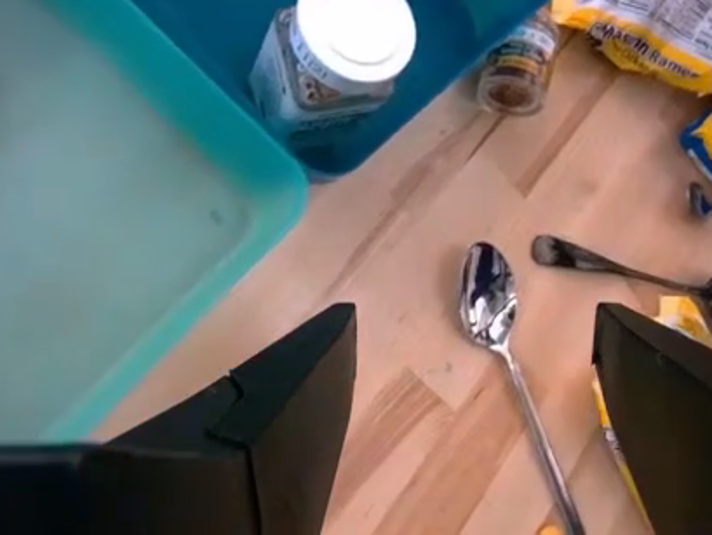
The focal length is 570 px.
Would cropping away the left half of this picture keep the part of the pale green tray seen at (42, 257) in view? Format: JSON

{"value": "no"}

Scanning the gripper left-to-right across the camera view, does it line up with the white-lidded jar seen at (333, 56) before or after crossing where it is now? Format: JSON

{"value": "before"}

